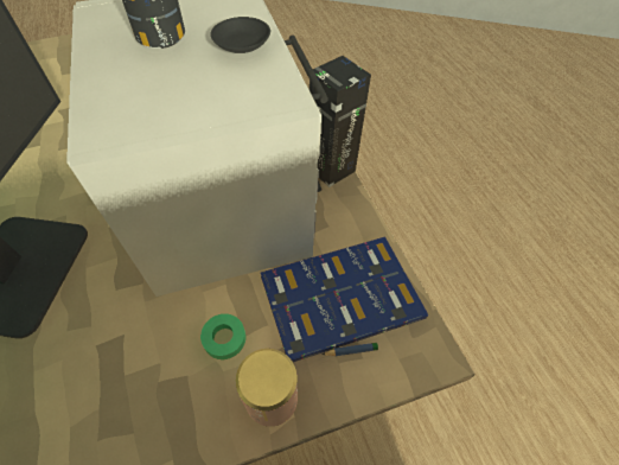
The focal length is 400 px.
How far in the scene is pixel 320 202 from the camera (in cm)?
77.5

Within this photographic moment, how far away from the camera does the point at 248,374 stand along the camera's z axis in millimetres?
475

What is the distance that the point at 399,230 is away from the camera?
1.583 meters

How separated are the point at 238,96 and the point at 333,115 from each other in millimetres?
221

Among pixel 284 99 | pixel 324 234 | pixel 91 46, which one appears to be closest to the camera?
pixel 284 99

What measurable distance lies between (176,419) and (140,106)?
41.5 centimetres

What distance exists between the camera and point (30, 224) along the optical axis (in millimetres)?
718

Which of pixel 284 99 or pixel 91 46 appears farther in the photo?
pixel 91 46

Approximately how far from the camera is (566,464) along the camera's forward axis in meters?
1.128

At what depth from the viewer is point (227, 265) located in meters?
0.640

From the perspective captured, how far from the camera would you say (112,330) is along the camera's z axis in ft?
2.019

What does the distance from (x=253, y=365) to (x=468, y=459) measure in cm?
95.3

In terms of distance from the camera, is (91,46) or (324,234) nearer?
(91,46)

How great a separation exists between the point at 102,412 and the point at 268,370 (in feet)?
0.871

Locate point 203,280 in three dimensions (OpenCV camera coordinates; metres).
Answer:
(-0.176, 0.080, 0.655)

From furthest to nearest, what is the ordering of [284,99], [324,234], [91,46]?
[324,234], [91,46], [284,99]

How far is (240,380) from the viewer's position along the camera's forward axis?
0.470m

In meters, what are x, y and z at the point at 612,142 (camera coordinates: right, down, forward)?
(1.373, -0.406, 1.892)

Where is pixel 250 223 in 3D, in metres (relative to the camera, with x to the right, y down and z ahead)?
(-0.085, -0.013, 0.574)

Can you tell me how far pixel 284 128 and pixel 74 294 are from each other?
46.7cm

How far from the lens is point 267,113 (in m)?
0.461

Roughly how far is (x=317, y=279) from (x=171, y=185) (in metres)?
0.291
